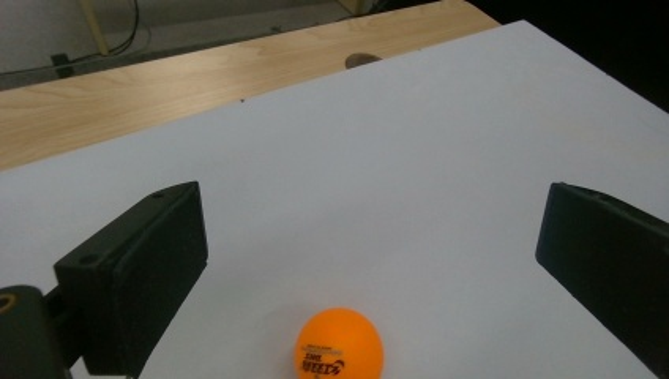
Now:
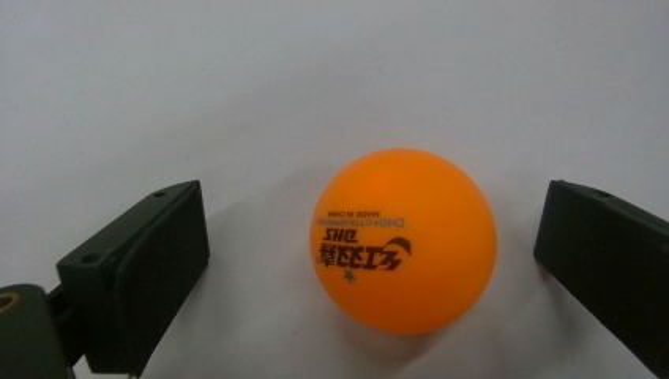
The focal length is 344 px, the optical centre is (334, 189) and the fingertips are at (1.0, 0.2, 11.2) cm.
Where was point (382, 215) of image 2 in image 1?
[332, 348]
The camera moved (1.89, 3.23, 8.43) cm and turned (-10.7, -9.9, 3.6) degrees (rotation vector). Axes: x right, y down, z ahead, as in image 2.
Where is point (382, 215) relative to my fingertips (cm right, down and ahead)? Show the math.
Same point in image 1: (332, 348)
Lens distortion: small
Without the rotation = (332, 348) rotated by (10.7, 9.9, -3.6) degrees = (398, 275)
Disparity in y = 275 - 215 = 60 px
Pixels from centre = 275 - 189 = 86 px
Depth = (focal length × move down - pixels from centre × move ahead) / disparity = (344 × 3.23 - 86 × 8.43) / 60 = (1111.12 - 724.98) / 60 = 386.14 / 60 = 6.4 cm
Right of the camera = (x - centre x) × depth / focal length = (382 - 334) × 6.4 / 344 = 0.9 cm
Down from the camera = (y - centre y) × depth / focal length = (215 - 189) × 6.4 / 344 = 0.5 cm
Offset = (right, down, depth) - fingertips = (0.9, 0.5, 6.4) - (1.0, 0.2, 11.2) = (-0.1, 0.3, -4.8) cm
If I closed now, would that point be between the fingertips? maybe
